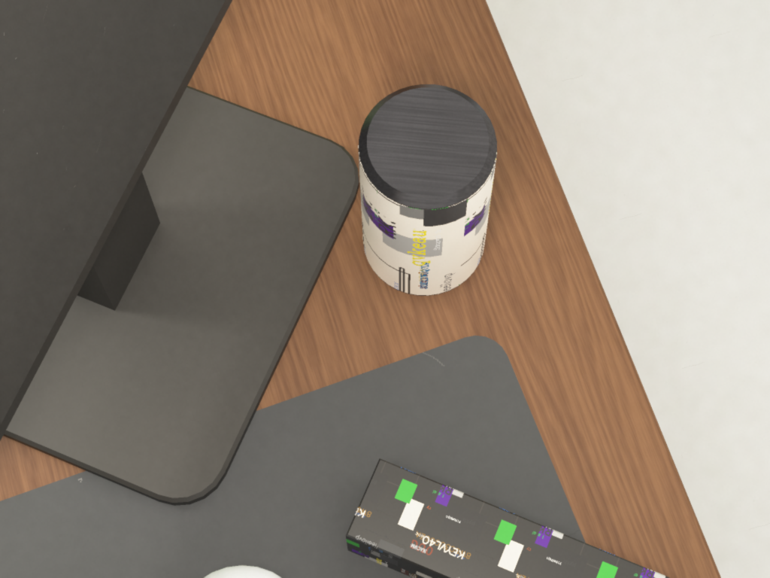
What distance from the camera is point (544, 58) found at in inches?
65.96

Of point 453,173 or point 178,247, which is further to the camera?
point 178,247

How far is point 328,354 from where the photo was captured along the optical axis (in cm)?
82.2

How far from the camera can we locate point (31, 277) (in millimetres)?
660

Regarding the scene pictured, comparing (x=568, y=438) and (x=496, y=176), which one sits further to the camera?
(x=496, y=176)

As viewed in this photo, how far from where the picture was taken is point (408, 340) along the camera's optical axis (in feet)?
2.71

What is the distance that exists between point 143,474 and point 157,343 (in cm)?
7.1

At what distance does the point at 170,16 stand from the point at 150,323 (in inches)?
7.24

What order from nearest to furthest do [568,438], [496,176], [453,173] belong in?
[453,173] → [568,438] → [496,176]

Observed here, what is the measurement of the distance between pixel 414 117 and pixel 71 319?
221 mm

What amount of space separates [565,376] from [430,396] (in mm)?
72

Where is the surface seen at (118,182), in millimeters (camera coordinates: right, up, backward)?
(-124, 50, -720)

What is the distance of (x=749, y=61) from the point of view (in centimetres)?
167.2

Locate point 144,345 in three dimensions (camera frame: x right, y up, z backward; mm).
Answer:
(-126, -29, -813)

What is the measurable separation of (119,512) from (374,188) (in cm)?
21.7

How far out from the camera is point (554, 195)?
855 mm

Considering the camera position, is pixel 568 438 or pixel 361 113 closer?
pixel 568 438

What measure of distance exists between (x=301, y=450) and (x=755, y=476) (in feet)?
2.69

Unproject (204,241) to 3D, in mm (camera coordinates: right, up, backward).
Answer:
(-98, 26, -834)

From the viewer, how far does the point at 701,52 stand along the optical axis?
1.68m

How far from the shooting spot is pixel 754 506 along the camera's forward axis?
1496 millimetres

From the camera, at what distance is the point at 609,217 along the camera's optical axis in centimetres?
160.7

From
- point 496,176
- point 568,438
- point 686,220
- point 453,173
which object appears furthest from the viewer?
point 686,220
